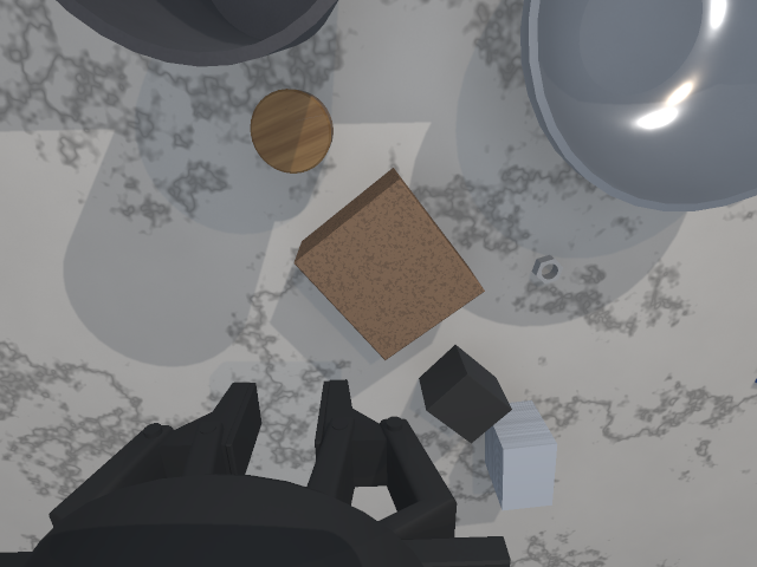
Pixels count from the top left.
Is the bowl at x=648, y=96 left or right of the gripper, and by how much (cm)? Just the number. Count left as positive.

-15.7

In 3D, how far are the fingertips from the block at x=463, y=395 (cm)? Just the number.

11.5

Nearest to the fingers out of the cylinder and the nut?

cylinder

The block at x=522, y=458: offset from the fingertips, in the hand frame (cm)? Just the number. Count left and up and forward as positive.

(-11.0, -9.0, +6.4)

Sideways move to line up with the box at x=387, y=266, please. Give it in cm. Just the number. Use signs: + is left.

-3.5

